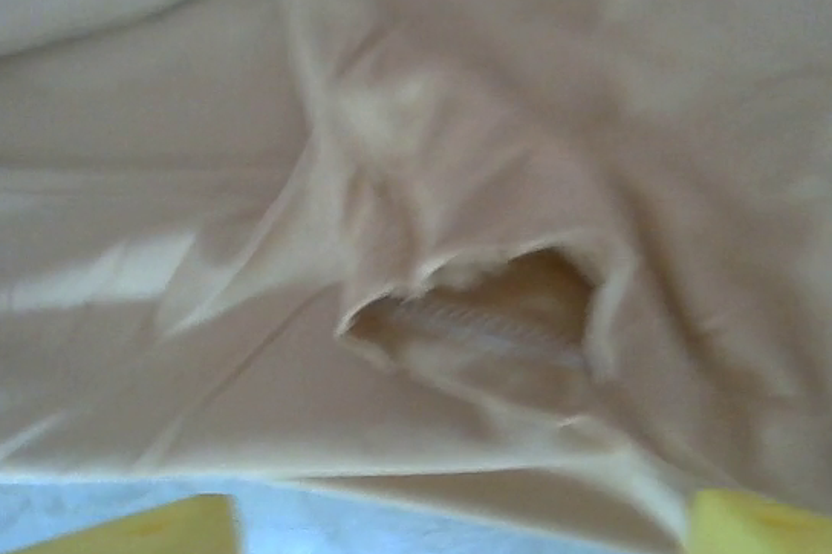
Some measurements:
[request] Determine the lateral and vertical displacement of the end effector required to align it with the tan cloth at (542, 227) in the end effector's frame.
1) 1.8 cm right, 2.7 cm down
2) 1.8 cm right, 2.7 cm up
[reply] 2
[request] Would the tan cloth remain out ahead of the end effector after it moves 10 cm forward?
1) No
2) Yes
[reply] 1
